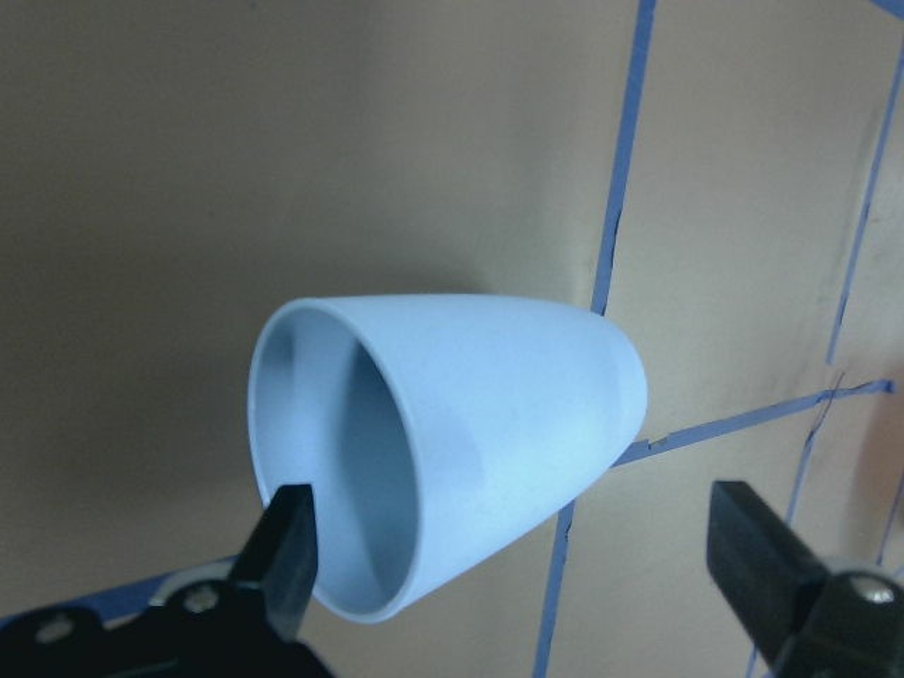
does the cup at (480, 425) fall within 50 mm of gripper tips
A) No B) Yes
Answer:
B)
